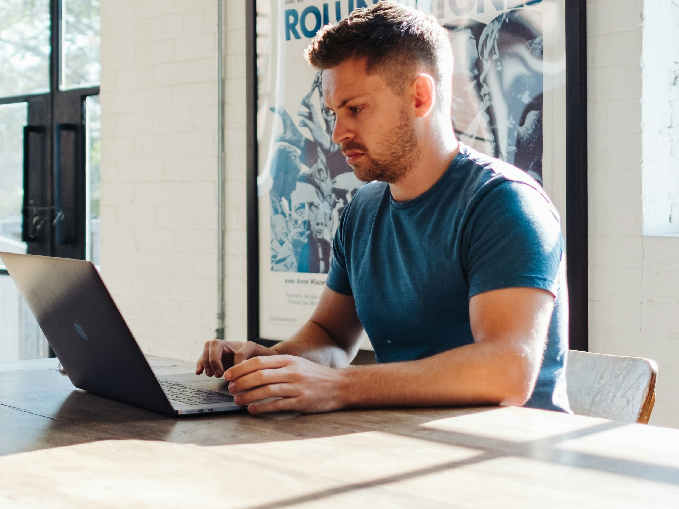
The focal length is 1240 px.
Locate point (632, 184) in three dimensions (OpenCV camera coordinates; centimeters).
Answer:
(66, -16, 289)

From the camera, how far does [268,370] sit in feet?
5.89

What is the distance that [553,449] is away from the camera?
5.13ft

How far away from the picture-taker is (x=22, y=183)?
511 cm

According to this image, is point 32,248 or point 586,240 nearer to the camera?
point 586,240

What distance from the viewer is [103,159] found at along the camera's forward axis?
434 cm

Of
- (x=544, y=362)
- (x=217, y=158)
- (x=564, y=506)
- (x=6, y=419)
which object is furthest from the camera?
(x=217, y=158)

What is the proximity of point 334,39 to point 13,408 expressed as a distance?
0.93 m

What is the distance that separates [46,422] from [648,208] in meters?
1.63

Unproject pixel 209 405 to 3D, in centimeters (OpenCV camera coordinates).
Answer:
(-19, 22, 185)

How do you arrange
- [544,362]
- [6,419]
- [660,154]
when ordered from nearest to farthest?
[6,419]
[544,362]
[660,154]

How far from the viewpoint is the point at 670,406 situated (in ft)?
9.39

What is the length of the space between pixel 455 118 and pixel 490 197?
110cm

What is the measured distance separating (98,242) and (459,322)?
9.03 feet

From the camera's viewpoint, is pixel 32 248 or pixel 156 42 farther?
pixel 32 248

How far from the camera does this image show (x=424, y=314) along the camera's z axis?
2245mm

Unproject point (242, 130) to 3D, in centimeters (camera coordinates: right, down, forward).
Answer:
(-30, -39, 383)

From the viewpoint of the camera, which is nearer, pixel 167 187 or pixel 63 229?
pixel 167 187

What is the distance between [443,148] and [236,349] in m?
0.53

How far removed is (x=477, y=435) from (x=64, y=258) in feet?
2.85

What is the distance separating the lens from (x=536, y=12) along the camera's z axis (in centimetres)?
302

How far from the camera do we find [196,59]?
3961 millimetres

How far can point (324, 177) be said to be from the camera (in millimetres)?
3575
